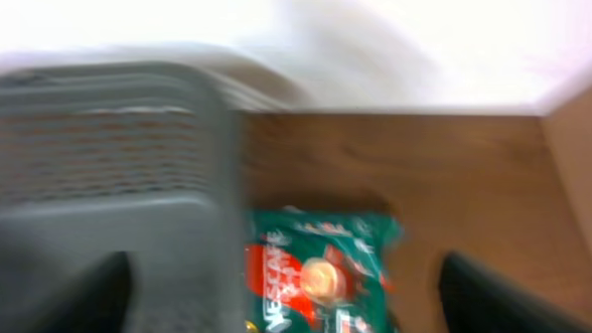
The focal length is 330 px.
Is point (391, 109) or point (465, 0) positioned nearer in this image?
point (465, 0)

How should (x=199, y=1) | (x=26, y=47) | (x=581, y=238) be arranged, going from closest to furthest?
1. (x=199, y=1)
2. (x=26, y=47)
3. (x=581, y=238)

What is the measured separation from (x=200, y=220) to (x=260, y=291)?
0.131 meters

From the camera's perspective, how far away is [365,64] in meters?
0.475

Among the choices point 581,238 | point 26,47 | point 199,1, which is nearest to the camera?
point 199,1

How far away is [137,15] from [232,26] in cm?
10.9

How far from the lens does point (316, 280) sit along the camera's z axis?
1.380ft

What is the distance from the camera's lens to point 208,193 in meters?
0.483

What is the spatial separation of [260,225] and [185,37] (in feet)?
0.880

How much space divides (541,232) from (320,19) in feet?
1.615

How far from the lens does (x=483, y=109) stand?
61.4cm

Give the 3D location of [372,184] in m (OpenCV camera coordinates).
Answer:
(0.126, 0.030, 0.548)

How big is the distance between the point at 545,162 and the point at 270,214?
1.667 feet

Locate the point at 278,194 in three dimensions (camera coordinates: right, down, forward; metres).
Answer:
(-0.028, 0.045, 0.527)

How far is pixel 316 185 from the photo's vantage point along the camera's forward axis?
539mm

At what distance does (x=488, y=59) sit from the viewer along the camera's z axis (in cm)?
47.7

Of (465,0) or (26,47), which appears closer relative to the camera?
(465,0)

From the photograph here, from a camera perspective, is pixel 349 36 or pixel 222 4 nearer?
pixel 222 4

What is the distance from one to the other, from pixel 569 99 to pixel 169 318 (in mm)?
722

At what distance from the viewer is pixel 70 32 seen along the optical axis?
0.392 metres

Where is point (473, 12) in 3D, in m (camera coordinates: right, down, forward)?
(0.216, -0.187, 0.394)

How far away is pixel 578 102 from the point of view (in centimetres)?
54.9

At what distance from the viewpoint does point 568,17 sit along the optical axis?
0.410 meters
